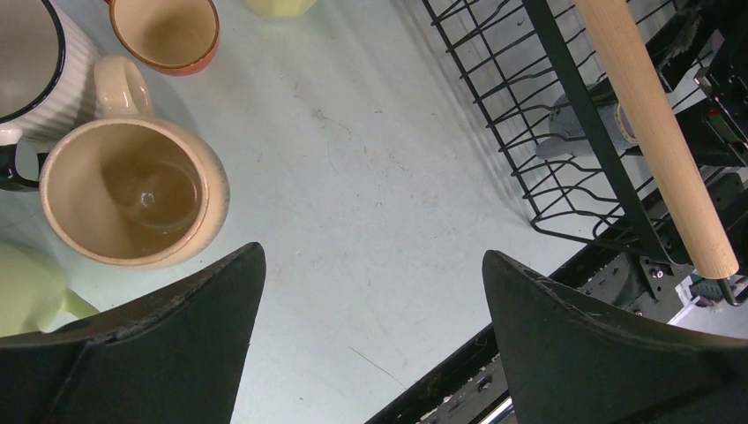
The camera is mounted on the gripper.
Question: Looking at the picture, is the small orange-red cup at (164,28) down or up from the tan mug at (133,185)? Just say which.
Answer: up

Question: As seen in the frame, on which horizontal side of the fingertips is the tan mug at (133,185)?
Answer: left

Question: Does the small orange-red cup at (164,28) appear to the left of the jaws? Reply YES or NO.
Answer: YES

